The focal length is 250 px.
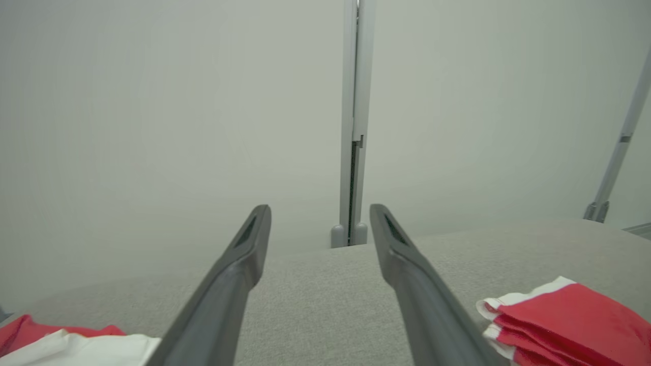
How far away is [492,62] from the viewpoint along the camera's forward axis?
659 mm

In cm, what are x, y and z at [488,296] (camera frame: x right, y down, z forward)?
(19.6, 12.3, 29.6)

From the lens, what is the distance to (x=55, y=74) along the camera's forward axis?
1.567 ft

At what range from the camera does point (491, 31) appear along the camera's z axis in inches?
24.71

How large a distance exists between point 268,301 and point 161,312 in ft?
0.412

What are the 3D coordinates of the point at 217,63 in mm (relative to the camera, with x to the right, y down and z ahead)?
(-236, -287, 538)

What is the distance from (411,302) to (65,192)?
31.67 inches

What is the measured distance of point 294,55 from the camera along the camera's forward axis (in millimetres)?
564

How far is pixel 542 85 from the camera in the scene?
2.342 feet

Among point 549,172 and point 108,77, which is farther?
point 549,172

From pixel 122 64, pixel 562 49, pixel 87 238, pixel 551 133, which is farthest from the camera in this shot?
pixel 551 133

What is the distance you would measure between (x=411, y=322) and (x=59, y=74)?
756 mm

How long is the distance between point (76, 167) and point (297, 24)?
598 millimetres

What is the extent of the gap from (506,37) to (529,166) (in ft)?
1.365

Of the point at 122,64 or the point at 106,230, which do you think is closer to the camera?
the point at 122,64

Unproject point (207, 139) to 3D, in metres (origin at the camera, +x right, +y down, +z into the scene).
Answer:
(-0.281, -0.131, 0.589)

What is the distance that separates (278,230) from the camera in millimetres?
710

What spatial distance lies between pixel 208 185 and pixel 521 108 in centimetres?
91.6

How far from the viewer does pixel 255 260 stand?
0.264ft

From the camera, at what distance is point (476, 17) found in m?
0.608

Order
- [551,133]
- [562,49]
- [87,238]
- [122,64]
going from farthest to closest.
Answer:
[551,133]
[562,49]
[87,238]
[122,64]

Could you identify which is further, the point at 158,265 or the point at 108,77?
the point at 158,265

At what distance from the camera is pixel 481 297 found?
0.971 ft
